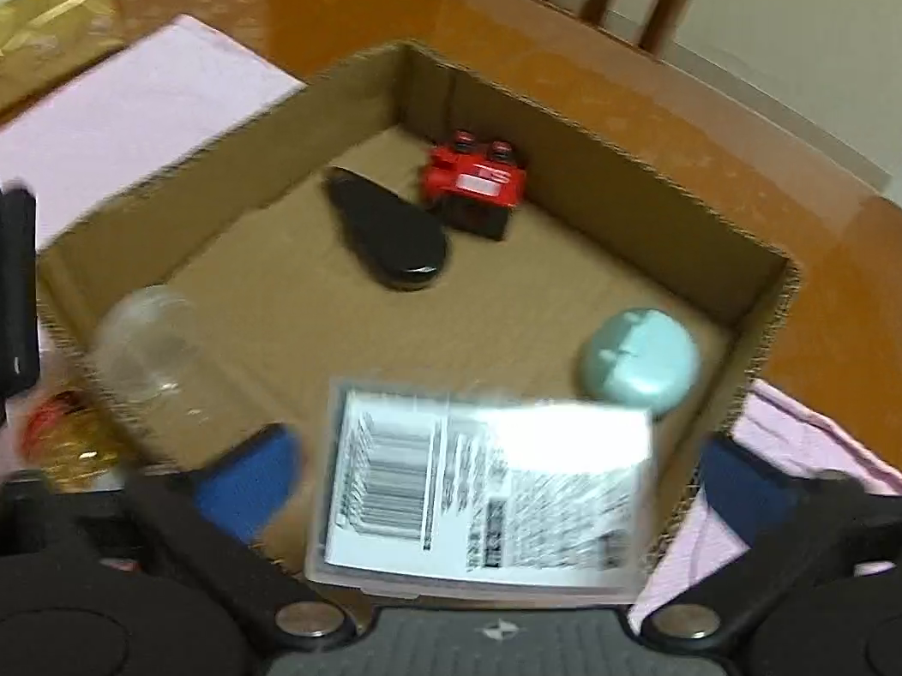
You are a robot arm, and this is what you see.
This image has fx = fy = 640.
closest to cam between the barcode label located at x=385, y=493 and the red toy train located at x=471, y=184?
barcode label
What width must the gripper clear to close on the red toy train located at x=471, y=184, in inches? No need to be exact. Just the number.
2
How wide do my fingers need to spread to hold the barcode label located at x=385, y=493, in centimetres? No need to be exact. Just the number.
2
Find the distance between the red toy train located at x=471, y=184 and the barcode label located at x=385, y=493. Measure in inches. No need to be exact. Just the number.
8
